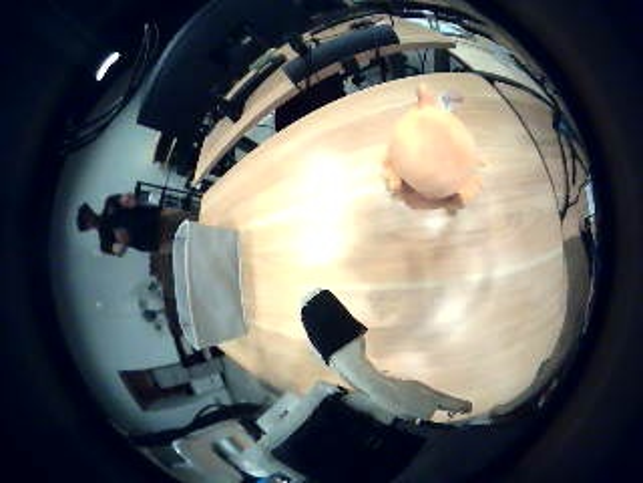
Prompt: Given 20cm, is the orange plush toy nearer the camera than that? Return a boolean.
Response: true

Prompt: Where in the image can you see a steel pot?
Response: not in this picture

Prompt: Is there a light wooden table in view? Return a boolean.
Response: true

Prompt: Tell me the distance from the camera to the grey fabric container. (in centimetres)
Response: 31.9

